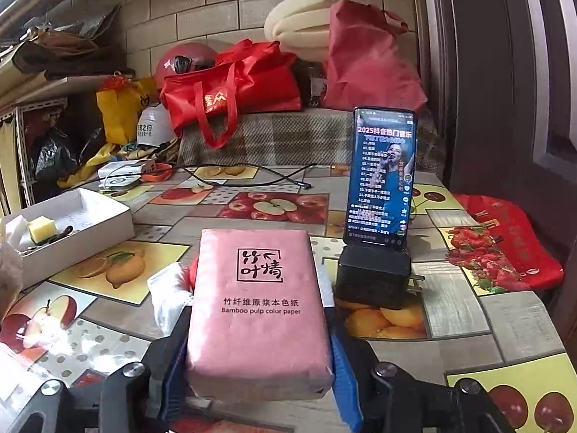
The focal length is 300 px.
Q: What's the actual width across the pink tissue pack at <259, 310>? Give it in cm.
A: 4.8 cm
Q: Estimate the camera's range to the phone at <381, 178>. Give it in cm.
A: 30.0 cm
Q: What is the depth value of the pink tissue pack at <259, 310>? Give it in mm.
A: 101 mm
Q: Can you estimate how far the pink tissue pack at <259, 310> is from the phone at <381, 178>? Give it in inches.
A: 10.1 in
